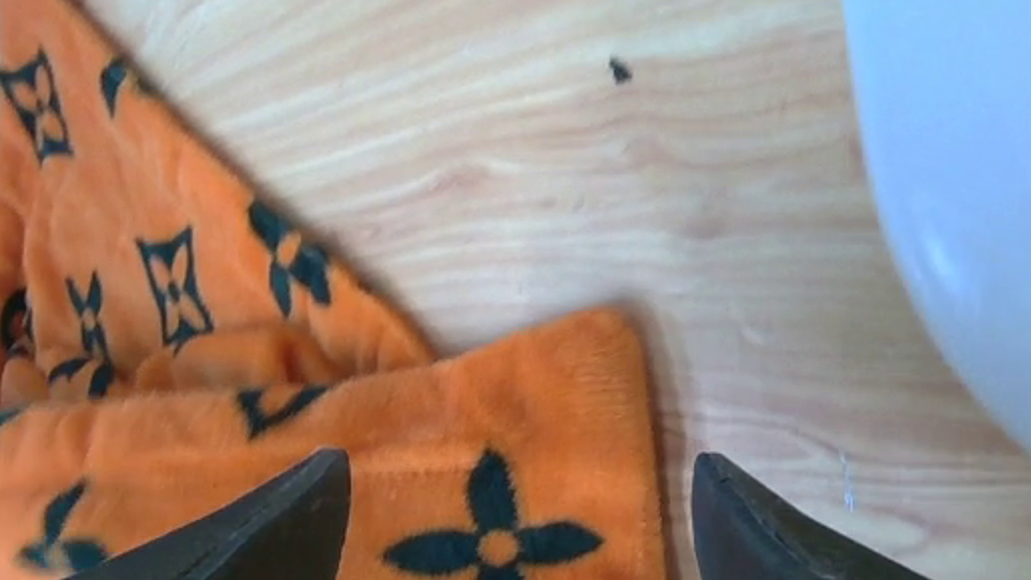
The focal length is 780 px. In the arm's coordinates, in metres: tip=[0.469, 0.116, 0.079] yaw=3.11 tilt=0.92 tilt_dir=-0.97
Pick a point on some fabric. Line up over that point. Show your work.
Fabric: pixel (171, 346)
Going straight down, the gripper lands at: (675, 415)
Offset right in the picture ≈ -0.223 m
Offset up in the picture ≈ 0.000 m
Picture right, in the arm's axes = (cos(yaw), sin(yaw)) = (cos(3.11), sin(3.11)) = (-1.000, 0.032)
Picture up, in the arm's axes = (-sin(yaw), cos(yaw)) = (-0.032, -1.000)
Move = offset right · picture right + offset up · picture up = -0.223 · (-1.000, 0.032) + 0.000 · (-0.032, -1.000) = (0.223, -0.007) m
Goal = tip + move = (0.469, 0.116) + (0.223, -0.007) = (0.692, 0.109) m
Distance to move = √(0.223² + (-0.007)²) = 0.223 m
Already lined up (within 0.02 m)? 0.223 ≥ 0.02, so no
